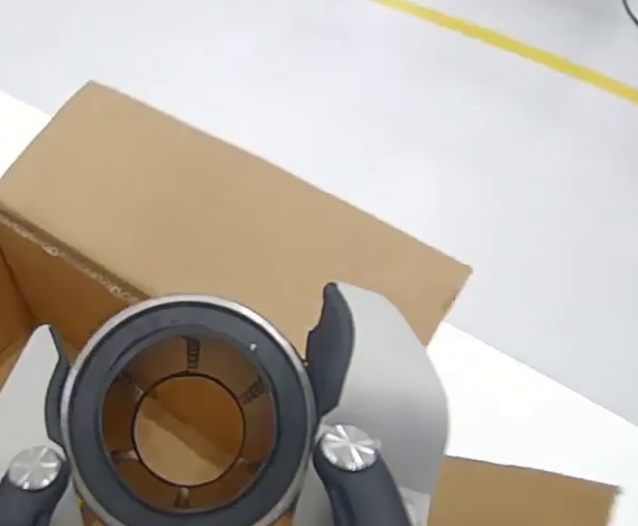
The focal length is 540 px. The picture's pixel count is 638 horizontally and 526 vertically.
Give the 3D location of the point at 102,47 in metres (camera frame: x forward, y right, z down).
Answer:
(1.791, -0.734, -0.734)

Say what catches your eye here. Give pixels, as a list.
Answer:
- metal bearing ring (190, 421)

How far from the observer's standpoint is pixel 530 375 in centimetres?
53.1

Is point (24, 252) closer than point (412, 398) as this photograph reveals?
No

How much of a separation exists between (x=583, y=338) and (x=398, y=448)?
4.868 ft

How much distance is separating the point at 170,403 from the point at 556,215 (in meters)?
1.522

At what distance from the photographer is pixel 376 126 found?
1.797m

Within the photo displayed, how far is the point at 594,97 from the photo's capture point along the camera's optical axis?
2.125 m

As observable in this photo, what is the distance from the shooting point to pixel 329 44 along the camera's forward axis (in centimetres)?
203.9

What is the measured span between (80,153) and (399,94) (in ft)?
5.536

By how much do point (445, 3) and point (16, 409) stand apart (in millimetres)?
2566

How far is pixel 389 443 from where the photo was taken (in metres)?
0.094

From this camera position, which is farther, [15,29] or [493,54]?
[493,54]

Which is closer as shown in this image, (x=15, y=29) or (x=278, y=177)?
(x=278, y=177)

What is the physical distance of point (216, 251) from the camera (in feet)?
1.086

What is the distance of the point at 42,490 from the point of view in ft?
0.252

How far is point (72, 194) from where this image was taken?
34.3cm

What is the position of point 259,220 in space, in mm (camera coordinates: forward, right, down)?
(343, -40, -26)
